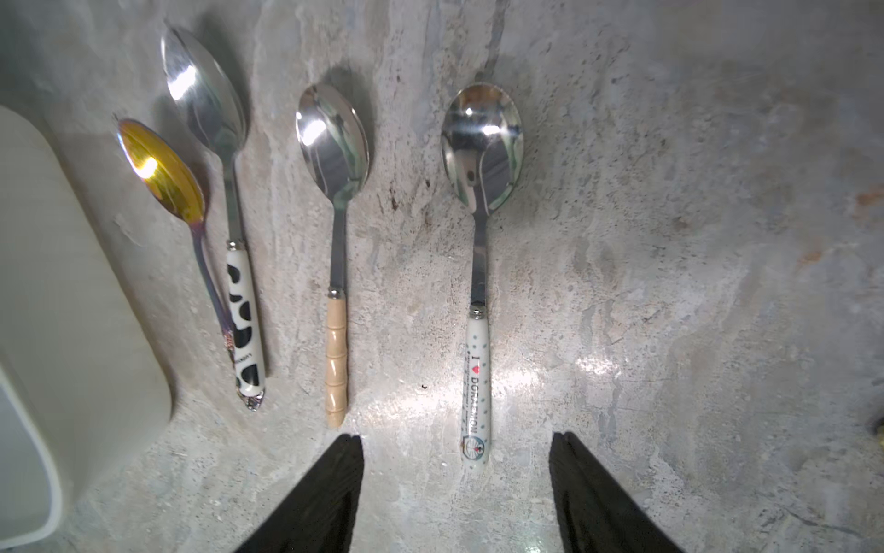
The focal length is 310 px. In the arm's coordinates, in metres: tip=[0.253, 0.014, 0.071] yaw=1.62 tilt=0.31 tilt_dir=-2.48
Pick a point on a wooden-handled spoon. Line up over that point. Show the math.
Wooden-handled spoon: pixel (336, 354)
Spot straight below the gripper: (470, 354)
Error right in the picture ≈ -0.072 m
Error up in the picture ≈ -0.006 m
Picture right, in the arm's axes = (cos(yaw), sin(yaw)) = (cos(1.62), sin(1.62)) = (-0.049, 0.999)
Picture up, in the arm's axes = (-sin(yaw), cos(yaw)) = (-0.999, -0.049)
Move = error right · picture right + error up · picture up = -0.072 · (-0.049, 0.999) + (-0.006) · (-0.999, -0.049) = (0.010, -0.072) m
New position = tip + move = (0.253, 0.014) + (0.010, -0.072) = (0.263, -0.058) m
Length of the move = √(0.010² + (-0.072)²) = 0.073 m
Lined up already (within 0.02 m)? 0.073 ≥ 0.02, so no
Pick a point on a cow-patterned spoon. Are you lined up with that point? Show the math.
Cow-patterned spoon: pixel (244, 329)
Spot straight below the gripper: (470, 354)
Error right in the picture ≈ -0.127 m
Error up in the picture ≈ 0.003 m
Picture right, in the arm's axes = (cos(yaw), sin(yaw)) = (cos(1.62), sin(1.62)) = (-0.049, 0.999)
Picture up, in the arm's axes = (-sin(yaw), cos(yaw)) = (-0.999, -0.049)
Move = error right · picture right + error up · picture up = -0.127 · (-0.049, 0.999) + 0.003 · (-0.999, -0.049) = (0.003, -0.127) m
New position = tip + move = (0.253, 0.014) + (0.003, -0.127) = (0.256, -0.113) m
Length of the move = √(0.003² + (-0.127)²) = 0.127 m
Lined up (within 0.02 m)? 0.127 ≥ 0.02, so no
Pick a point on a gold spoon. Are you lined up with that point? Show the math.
Gold spoon: pixel (159, 172)
Spot straight below the gripper: (470, 354)
Error right in the picture ≈ -0.161 m
Error up in the picture ≈ 0.083 m
Picture right, in the arm's axes = (cos(yaw), sin(yaw)) = (cos(1.62), sin(1.62)) = (-0.049, 0.999)
Picture up, in the arm's axes = (-sin(yaw), cos(yaw)) = (-0.999, -0.049)
Move = error right · picture right + error up · picture up = -0.161 · (-0.049, 0.999) + 0.083 · (-0.999, -0.049) = (-0.075, -0.165) m
New position = tip + move = (0.253, 0.014) + (-0.075, -0.165) = (0.178, -0.151) m
Length of the move = √((-0.075)² + (-0.165)²) = 0.181 m
Lined up (within 0.02 m)? 0.181 ≥ 0.02, so no
